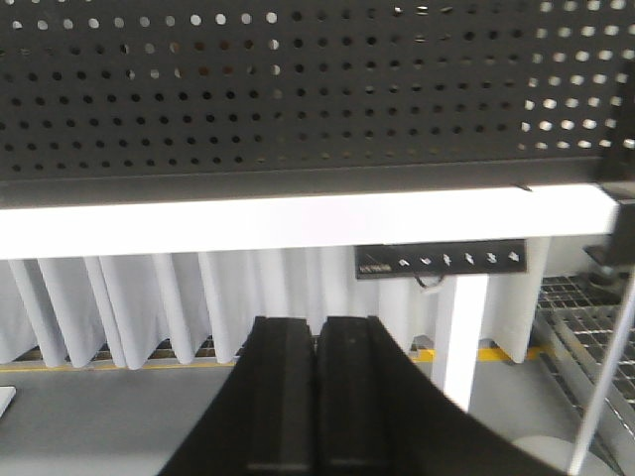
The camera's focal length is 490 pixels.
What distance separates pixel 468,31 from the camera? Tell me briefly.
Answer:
Maybe 0.336 m.
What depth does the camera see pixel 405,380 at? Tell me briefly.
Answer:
Pixel 405,380 sits about 0.087 m away.
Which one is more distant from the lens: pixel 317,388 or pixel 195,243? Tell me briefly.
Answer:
Looks like pixel 195,243.
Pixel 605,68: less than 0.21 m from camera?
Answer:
no
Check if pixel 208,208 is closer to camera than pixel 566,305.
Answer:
yes
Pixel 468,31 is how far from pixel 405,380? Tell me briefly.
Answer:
Estimated: 0.308 m.
